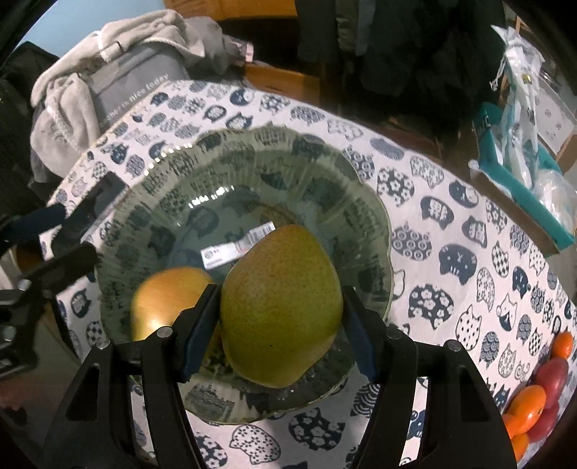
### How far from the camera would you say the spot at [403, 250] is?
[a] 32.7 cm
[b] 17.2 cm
[b]

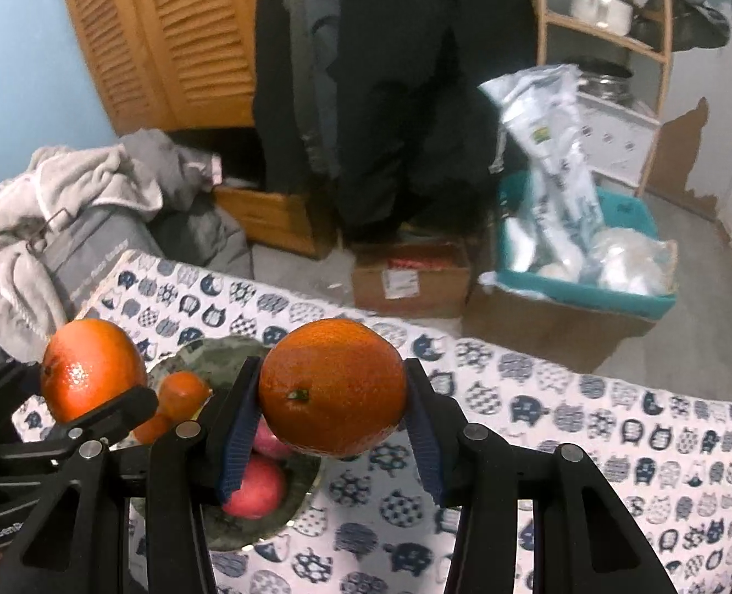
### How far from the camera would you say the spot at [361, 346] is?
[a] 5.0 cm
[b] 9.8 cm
[b]

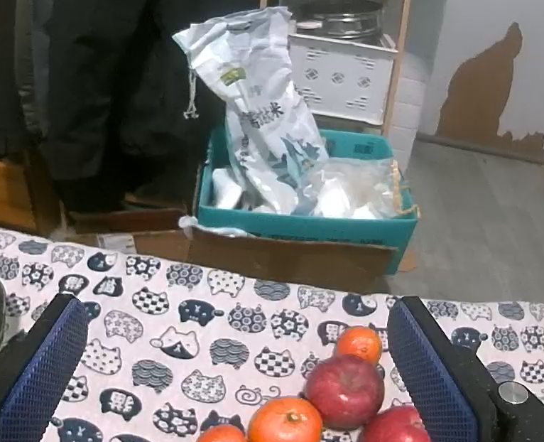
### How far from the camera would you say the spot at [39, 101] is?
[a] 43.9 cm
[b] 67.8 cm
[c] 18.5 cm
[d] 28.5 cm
[b]

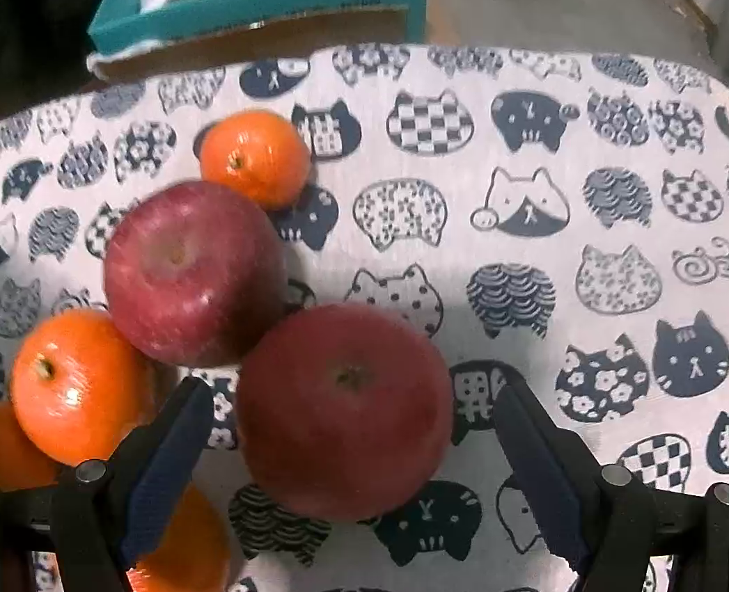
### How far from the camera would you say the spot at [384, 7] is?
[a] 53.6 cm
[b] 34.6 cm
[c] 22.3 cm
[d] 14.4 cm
[b]

